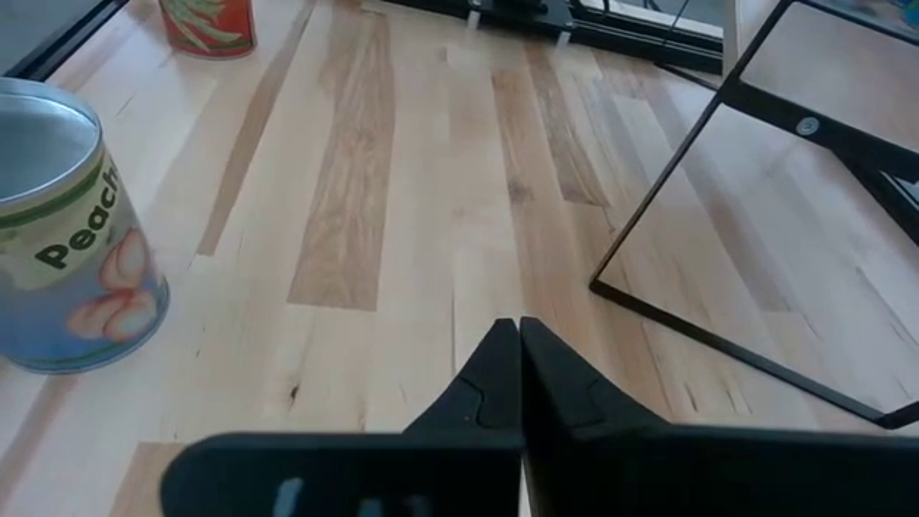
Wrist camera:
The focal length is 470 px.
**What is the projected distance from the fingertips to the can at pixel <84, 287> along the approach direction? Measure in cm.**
Looks like 6cm.

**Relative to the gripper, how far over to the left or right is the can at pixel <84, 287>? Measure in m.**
I'd say 0.15m to the left.

